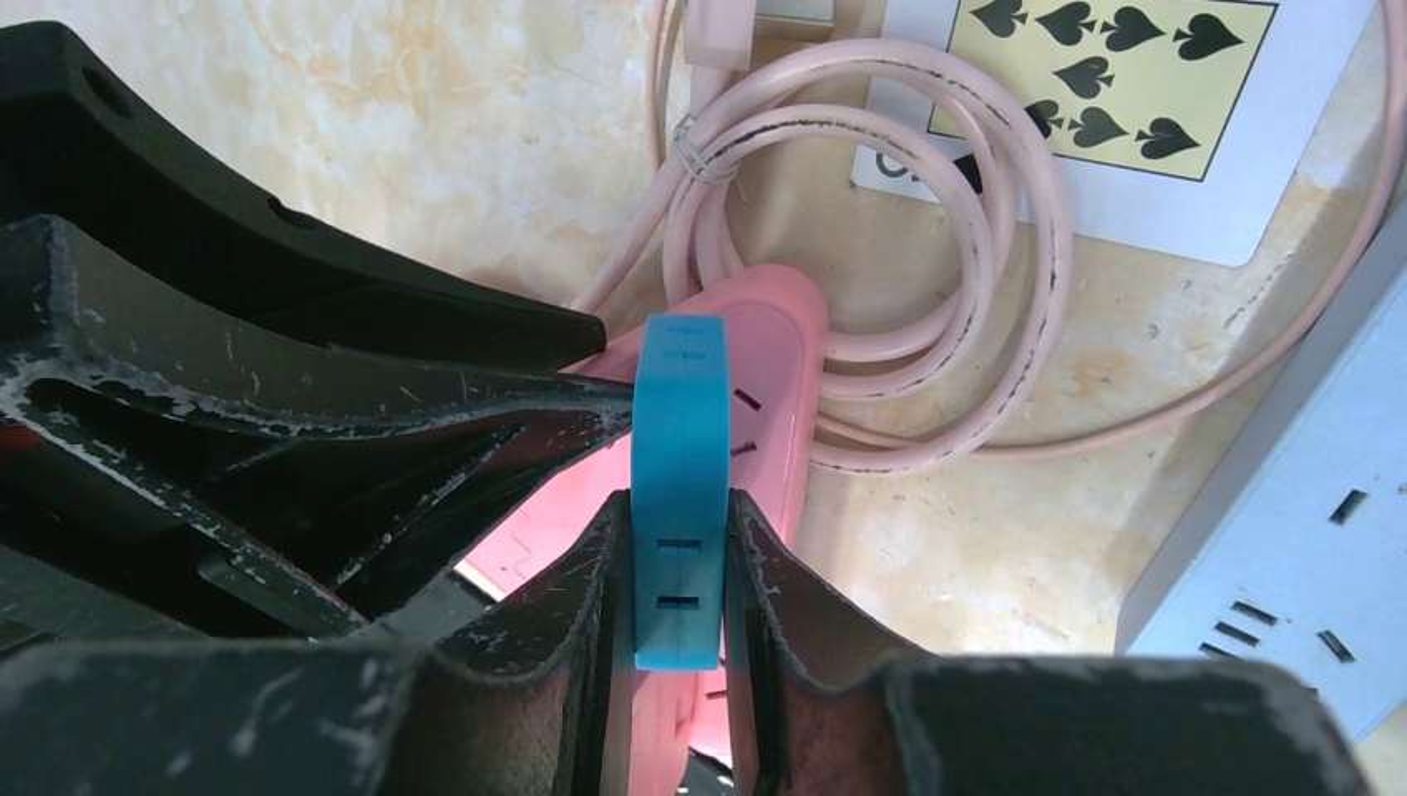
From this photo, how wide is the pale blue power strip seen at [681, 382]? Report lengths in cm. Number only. 1.6
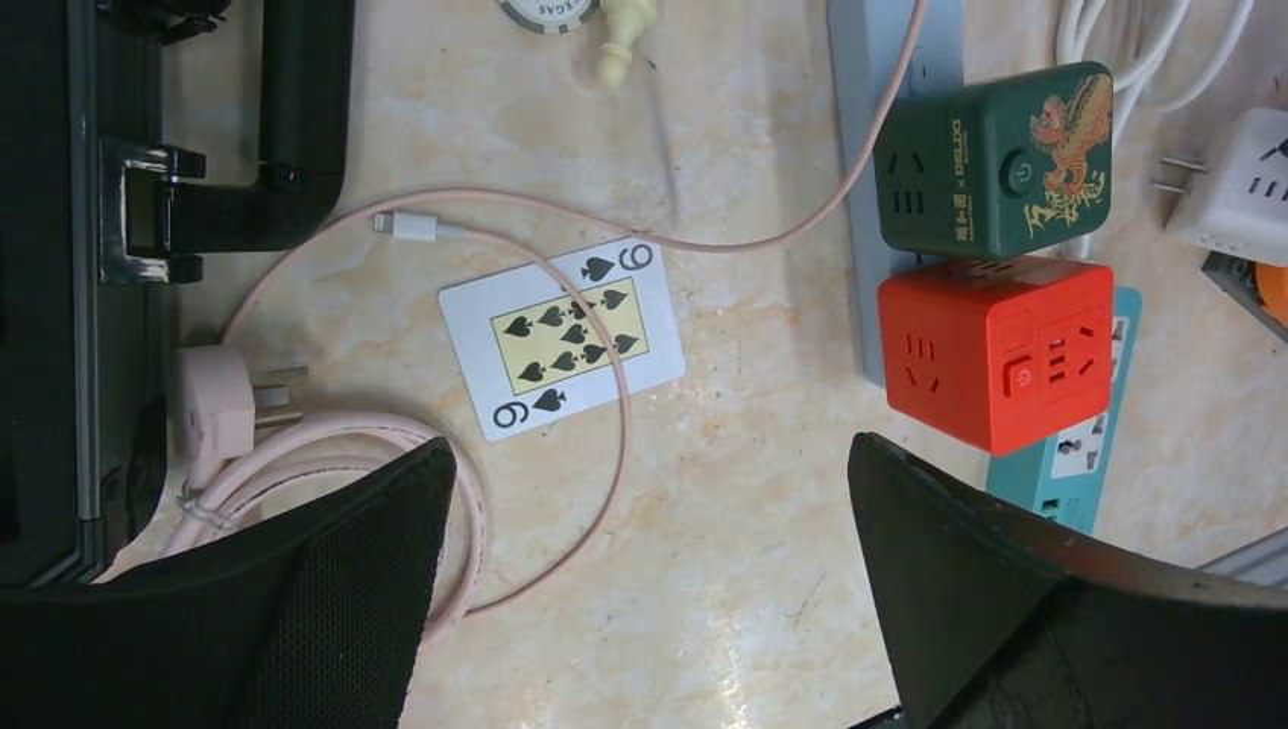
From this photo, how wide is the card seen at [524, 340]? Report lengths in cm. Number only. 5.5
